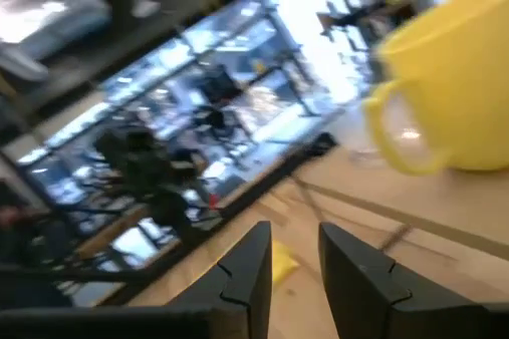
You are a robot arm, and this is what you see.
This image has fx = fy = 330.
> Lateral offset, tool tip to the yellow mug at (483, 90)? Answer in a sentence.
Laterally, the yellow mug at (483, 90) lies away from the gripper tips by 0.092 metres to the right.
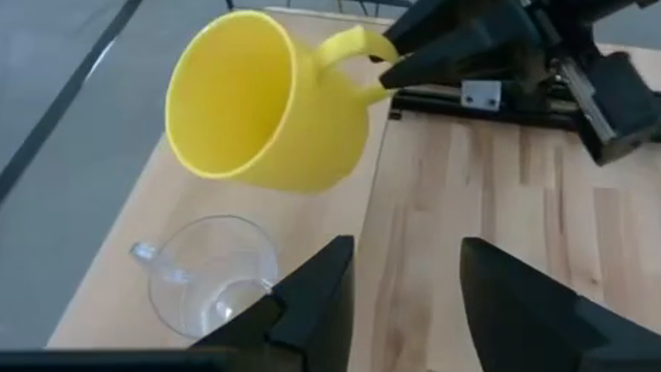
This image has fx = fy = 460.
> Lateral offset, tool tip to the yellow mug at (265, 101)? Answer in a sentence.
Laterally, the yellow mug at (265, 101) lies away from the gripper tips by 0.069 metres to the left.
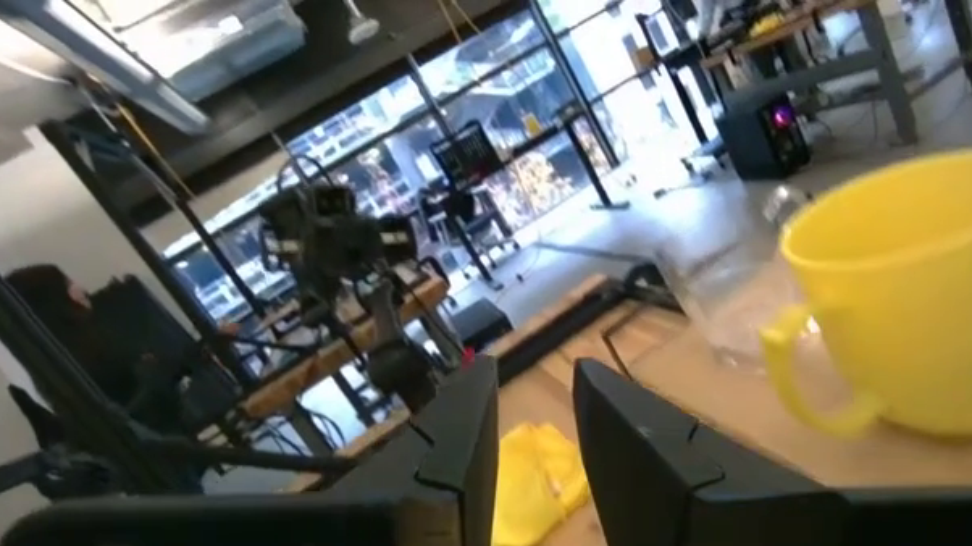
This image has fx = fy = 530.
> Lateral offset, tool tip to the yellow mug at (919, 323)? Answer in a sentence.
Laterally, the yellow mug at (919, 323) lies away from the gripper tips by 0.136 metres to the right.
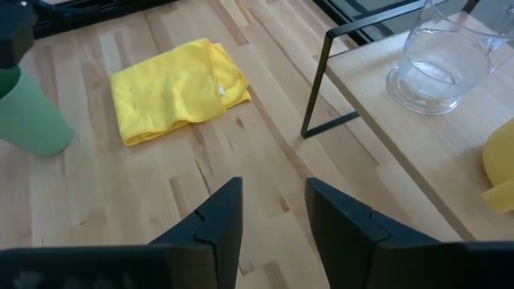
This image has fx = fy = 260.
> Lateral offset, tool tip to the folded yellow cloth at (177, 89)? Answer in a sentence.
Laterally, the folded yellow cloth at (177, 89) lies away from the gripper tips by 0.140 metres to the left.
